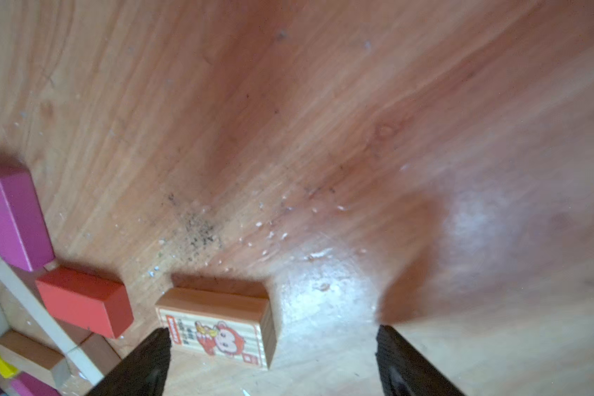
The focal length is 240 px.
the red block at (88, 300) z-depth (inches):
5.7
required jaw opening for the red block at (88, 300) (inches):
1.3
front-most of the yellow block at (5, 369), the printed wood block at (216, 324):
printed wood block
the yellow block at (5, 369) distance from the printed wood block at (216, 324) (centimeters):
29.7
